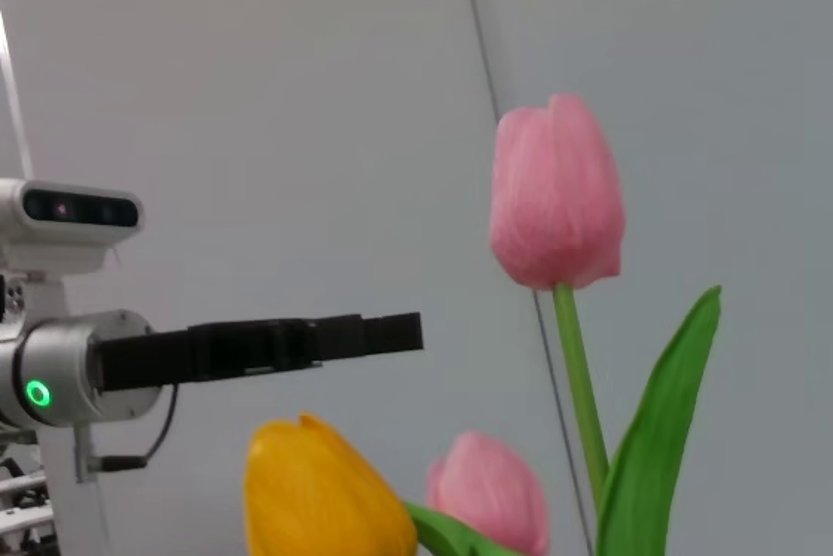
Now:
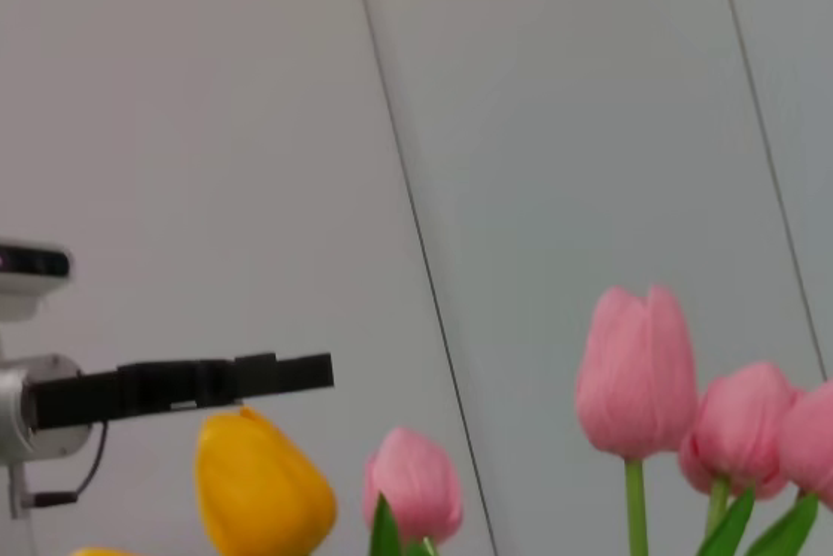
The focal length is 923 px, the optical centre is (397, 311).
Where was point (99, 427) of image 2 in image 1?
[169, 389]
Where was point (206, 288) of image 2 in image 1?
[282, 243]
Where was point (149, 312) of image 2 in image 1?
[223, 268]
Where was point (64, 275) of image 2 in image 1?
[133, 225]
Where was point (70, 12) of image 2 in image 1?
out of view
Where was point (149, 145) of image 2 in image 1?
[223, 88]
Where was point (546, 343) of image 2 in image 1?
[651, 309]
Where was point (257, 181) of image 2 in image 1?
[337, 127]
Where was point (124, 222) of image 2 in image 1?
[196, 172]
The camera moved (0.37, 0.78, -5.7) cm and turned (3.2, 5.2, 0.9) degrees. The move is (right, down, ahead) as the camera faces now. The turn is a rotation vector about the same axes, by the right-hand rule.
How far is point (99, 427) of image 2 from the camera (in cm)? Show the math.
In image 1: (169, 389)
Lens distortion: small
With the camera's turn undone = (169, 389) rotated by (-3.2, -5.2, -0.9) degrees = (78, 448)
Disparity in x = 78 - 99 = -21 px
Pixels from centre = 78 - 397 = -319 px
Depth = (focal length * move right - pixels from centre * move ahead) / disparity = (923 * 0.37 - (-319) * (-5.7)) / (-21) = (341.51 - 1818.3) / (-21) = -1476.79 / (-21) = 70.3 cm
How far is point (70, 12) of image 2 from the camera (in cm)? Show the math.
In image 1: out of view, so can't triangulate
Estimated depth: about 73.1 cm
